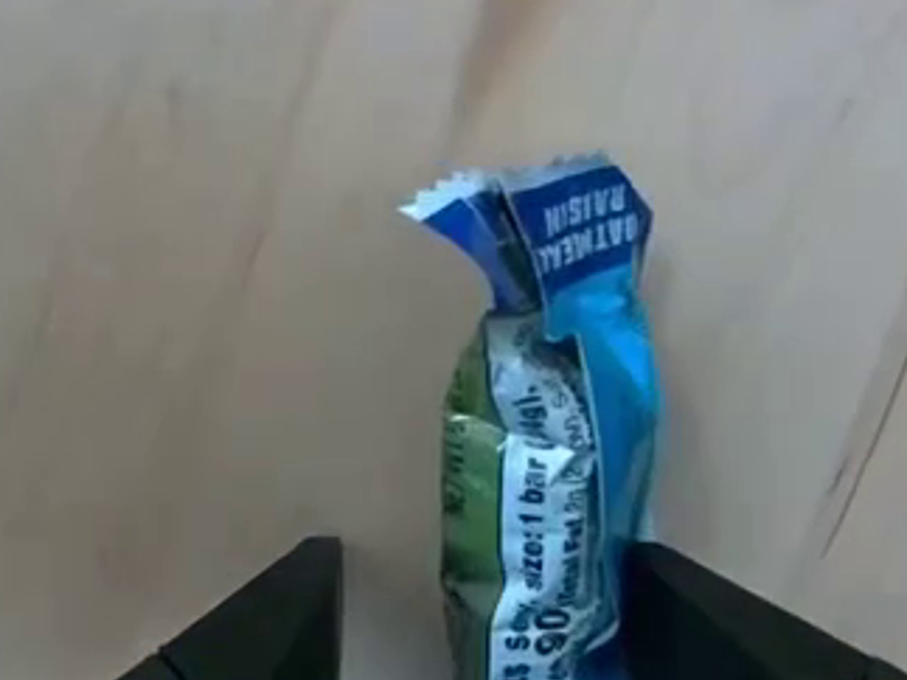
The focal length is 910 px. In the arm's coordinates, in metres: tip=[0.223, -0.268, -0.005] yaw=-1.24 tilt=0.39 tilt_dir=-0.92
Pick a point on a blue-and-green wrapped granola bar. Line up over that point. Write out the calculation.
Blue-and-green wrapped granola bar: at (546, 507)
Spot straight below the gripper: (497, 591)
Offset right in the picture: about -0.005 m (measured in the arm's xy plane; from this camera angle, the point appears right of the landing spot)
Offset up in the picture: about 0.016 m
Picture right, in the arm's axes = (cos(yaw), sin(yaw)) = (cos(-1.24), sin(-1.24)) = (0.325, -0.946)
Picture up, in the arm's axes = (-sin(yaw), cos(yaw)) = (0.946, 0.325)
Move = offset right * picture right + offset up * picture up = -0.005 * (0.325, -0.946) + 0.016 * (0.946, 0.325) = (0.014, 0.010) m
Target = tip + move = (0.223, -0.268) + (0.014, 0.010) = (0.237, -0.258) m
Length of the move = sqrt(0.014^2 + 0.010^2) = 0.017 m
Lined up to begin with (within 0.02 m)? 0.017 < 0.02, so yes
